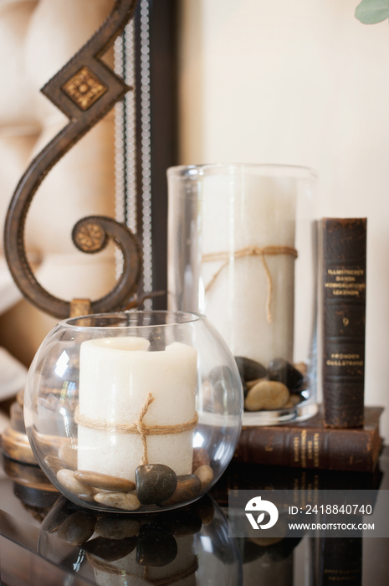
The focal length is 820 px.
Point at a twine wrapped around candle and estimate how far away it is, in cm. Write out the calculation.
Location: (136, 426)
Opposite edges: (76, 423), (195, 426)
Span in pixels = sqrt((195 - 76)**2 + (426 - 423)**2) = 119 px
True span ~ 9.7 cm
Distance from the camera = focal length * true span / span in pixels = 820 * 9.7 / 119 = 66.8 cm
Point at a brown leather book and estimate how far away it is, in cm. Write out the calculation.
Location: (343, 320)
Opposite edges: (343, 427), (345, 219)
Span in pixels = sqrt((345 - 343)**2 + (427 - 219)**2) = 208 px
True span ~ 20.1 cm
Distance from the camera = focal length * true span / span in pixels = 820 * 20.1 / 208 = 79.2 cm
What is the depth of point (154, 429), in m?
0.668
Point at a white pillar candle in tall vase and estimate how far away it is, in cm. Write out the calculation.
Location: (243, 263)
Opposite edges: (238, 166), (260, 362)
Span in pixels = sqrt((260 - 238)**2 + (362 - 166)**2) = 197 px
True span ~ 20.1 cm
Distance from the camera = focal length * true span / span in pixels = 820 * 20.1 / 197 = 83.7 cm
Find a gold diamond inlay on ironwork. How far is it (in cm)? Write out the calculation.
Location: (84, 88)
Opposite edges: (62, 87), (107, 89)
Span in pixels = sqrt((107 - 62)**2 + (89 - 87)**2) = 45 px
True span ~ 4.6 cm
Distance from the camera = focal length * true span / span in pixels = 820 * 4.6 / 45 = 83.8 cm
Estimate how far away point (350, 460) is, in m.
0.784
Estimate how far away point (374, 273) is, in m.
0.926
